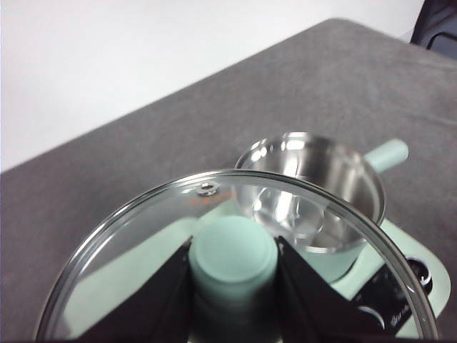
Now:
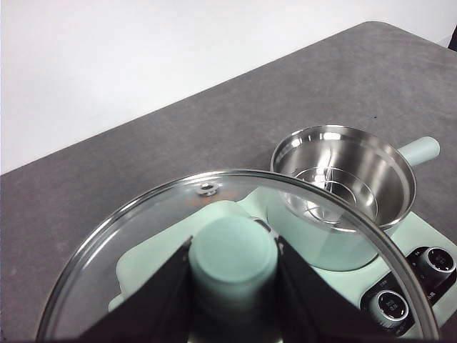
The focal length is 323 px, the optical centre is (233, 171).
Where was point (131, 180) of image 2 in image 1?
[85, 200]
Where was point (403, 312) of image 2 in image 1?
hidden
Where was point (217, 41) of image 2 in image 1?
[174, 44]
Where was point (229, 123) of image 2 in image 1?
[192, 131]
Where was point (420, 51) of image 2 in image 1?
[383, 48]
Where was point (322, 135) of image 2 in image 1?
[285, 144]
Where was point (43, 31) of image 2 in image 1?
out of view
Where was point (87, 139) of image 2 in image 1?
[35, 157]
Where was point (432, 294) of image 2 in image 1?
[409, 308]
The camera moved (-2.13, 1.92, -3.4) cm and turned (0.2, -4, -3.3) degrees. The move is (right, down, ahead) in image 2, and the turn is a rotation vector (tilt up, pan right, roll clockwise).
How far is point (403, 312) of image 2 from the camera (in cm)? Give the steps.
Same point in image 1: hidden, so can't triangulate
Depth ≈ 32.5 cm
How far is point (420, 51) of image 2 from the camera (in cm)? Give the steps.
Same point in image 1: (383, 48)
Lens distortion: small
Without the rotation = (383, 48) rotated by (-0.2, 4, 3.3) degrees = (418, 55)
Shift in y = 55 - 51 = 4 px, too small to triangulate
Depth ≈ 81.0 cm
